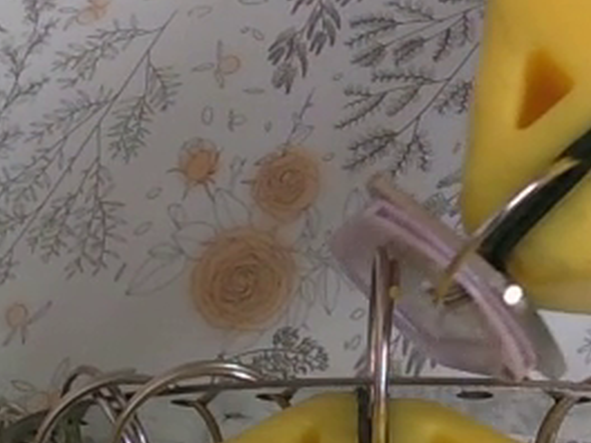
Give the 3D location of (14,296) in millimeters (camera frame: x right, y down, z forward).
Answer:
(-109, 28, 352)

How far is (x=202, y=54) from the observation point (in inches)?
15.01

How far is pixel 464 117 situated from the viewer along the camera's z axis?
344mm

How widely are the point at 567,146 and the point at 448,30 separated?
0.306 m

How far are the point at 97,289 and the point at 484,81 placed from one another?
0.292 metres

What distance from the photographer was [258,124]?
1.188 feet

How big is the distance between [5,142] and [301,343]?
0.161m

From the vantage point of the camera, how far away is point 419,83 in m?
0.354

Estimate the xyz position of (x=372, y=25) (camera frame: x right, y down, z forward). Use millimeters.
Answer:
(34, -85, 370)

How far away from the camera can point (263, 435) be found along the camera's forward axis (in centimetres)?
8.4

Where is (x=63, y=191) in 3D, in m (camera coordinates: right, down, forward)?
(-0.095, -0.013, 0.368)

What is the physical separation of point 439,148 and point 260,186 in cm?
7.3

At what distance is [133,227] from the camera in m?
0.354

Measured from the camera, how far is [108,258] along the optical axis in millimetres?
351

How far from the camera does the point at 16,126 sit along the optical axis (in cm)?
38.6

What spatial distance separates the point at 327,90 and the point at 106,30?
11.1cm

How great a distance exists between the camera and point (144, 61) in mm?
387
